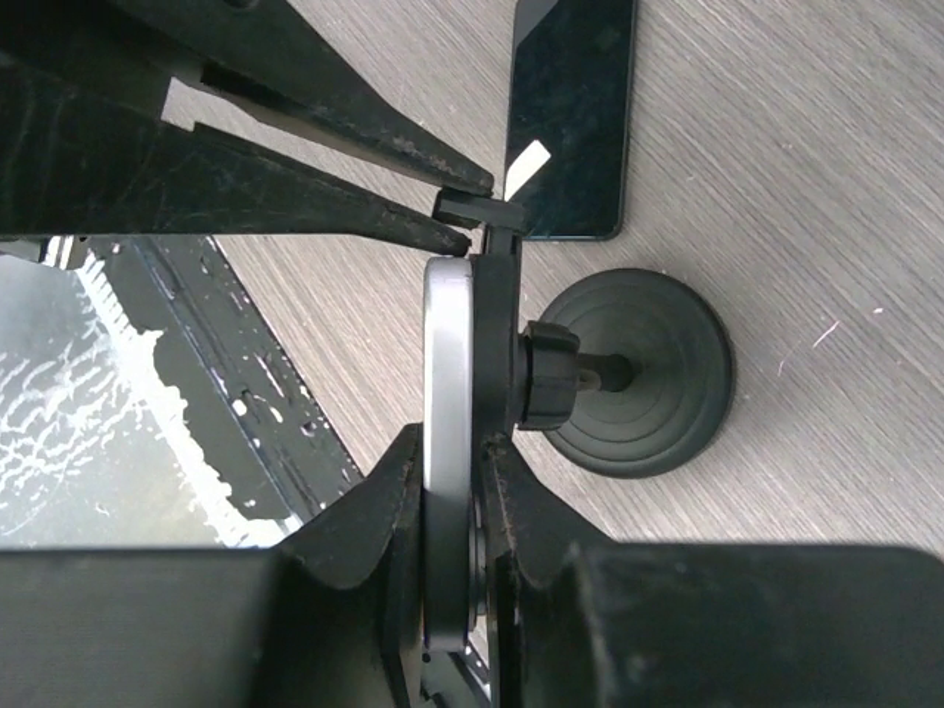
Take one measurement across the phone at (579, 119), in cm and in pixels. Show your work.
Physical size ≈ 6.9 cm
Endpoints: (510, 115), (627, 122)
Apparent size = √((627 − 510)² + (122 − 115)²) = 117 px
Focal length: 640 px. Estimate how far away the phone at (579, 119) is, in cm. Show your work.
Distance = focal length × physical size ÷ apparent size = 640 × 6.9 ÷ 117 = 37.7 cm
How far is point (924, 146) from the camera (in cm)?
30.0
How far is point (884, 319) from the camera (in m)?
0.31
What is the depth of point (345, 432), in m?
0.43
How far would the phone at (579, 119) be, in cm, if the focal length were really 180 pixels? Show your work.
Distance = focal length × physical size ÷ apparent size = 180 × 6.9 ÷ 117 = 10.6 cm
